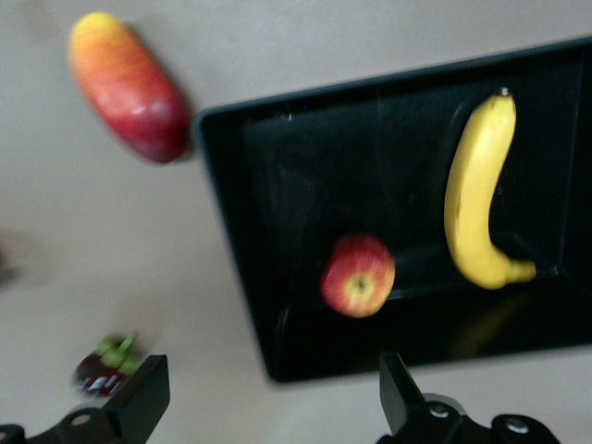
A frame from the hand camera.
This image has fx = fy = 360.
Input: Taking depth into account, what's the distance between the box located at (232, 185) and the apple located at (358, 276) in millimeters? Answer in a sentence.
Output: The distance of the box located at (232, 185) from the apple located at (358, 276) is about 134 millimetres.
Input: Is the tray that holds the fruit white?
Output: No, the tray is black.
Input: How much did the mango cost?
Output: Can't tell from the photo.
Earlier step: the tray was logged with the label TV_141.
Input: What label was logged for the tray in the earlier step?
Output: TV_141
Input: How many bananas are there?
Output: There is one banana.
